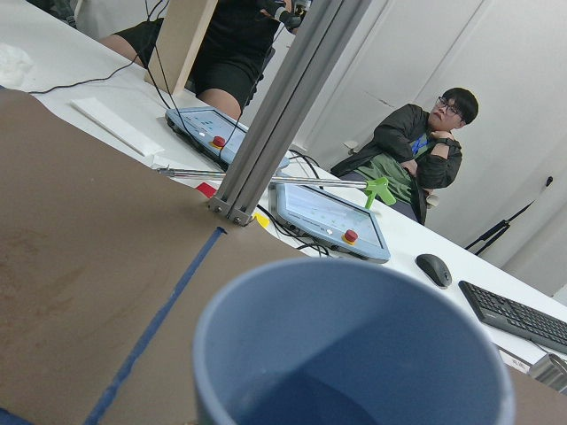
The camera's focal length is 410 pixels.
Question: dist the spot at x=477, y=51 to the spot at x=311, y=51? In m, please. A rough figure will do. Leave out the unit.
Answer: 2.1

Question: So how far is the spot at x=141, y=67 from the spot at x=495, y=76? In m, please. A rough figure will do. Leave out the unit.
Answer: 1.9

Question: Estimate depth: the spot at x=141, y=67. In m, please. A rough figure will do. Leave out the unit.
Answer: 1.3

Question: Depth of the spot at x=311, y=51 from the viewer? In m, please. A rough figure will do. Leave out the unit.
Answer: 0.5

